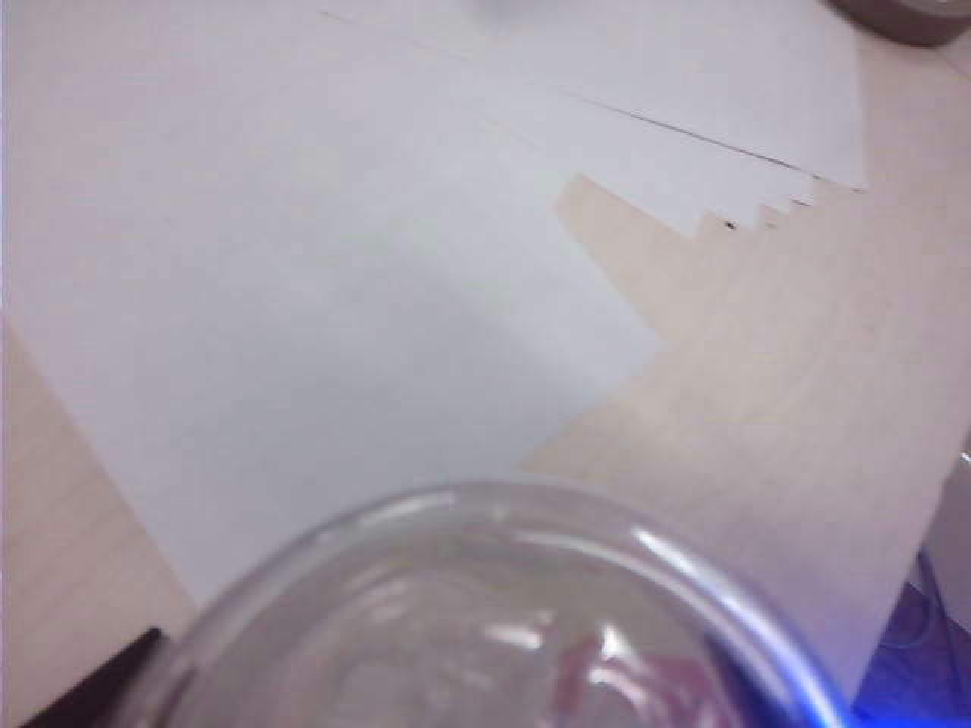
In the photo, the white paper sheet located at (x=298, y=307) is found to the left of the gripper.
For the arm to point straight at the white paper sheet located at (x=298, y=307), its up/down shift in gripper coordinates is 3.3 cm down.
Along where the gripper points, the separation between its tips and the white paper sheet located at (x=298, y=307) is 18.5 cm.
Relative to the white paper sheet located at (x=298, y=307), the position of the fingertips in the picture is lower.
